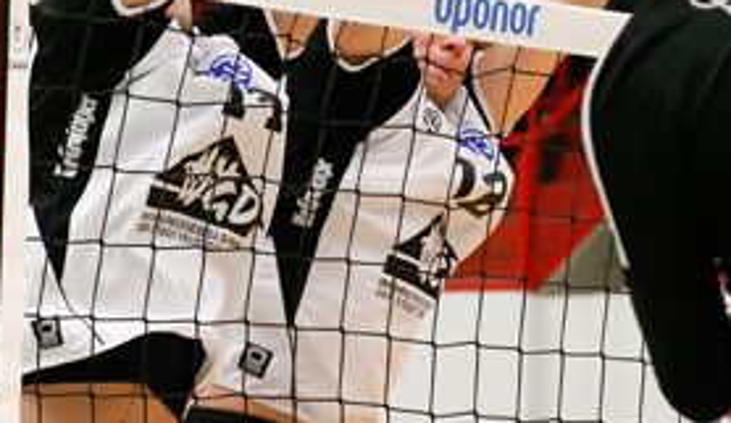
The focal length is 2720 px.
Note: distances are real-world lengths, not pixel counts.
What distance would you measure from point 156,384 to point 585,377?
7891 mm

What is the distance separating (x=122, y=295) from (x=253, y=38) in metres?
0.76

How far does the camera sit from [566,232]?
44.3 feet

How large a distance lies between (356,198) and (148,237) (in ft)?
2.21

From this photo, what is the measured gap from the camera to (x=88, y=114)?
15.4 feet

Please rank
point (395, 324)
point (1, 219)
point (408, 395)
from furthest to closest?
point (408, 395) → point (395, 324) → point (1, 219)

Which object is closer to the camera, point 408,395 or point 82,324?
point 82,324

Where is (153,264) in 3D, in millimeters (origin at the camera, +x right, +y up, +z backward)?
(-358, -89, -4613)

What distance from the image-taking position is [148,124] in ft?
15.4

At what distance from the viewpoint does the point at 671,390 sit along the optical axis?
3.18 metres

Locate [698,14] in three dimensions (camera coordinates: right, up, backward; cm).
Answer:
(38, 23, -312)

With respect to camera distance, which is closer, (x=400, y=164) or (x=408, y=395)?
(x=400, y=164)

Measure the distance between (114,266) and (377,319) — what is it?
748 millimetres

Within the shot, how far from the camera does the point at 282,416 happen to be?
510 cm

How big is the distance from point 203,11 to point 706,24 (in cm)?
229

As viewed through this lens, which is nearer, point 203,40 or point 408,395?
point 203,40

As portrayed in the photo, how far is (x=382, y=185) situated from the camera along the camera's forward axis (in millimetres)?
5248

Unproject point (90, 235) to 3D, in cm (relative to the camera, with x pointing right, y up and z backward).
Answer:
(-47, -4, -463)

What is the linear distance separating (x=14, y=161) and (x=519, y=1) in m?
1.24

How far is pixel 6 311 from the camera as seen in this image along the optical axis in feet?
14.3

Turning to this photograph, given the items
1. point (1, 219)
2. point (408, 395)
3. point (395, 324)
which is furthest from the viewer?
point (408, 395)

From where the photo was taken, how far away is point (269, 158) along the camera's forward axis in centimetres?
490

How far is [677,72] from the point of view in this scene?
3.09m
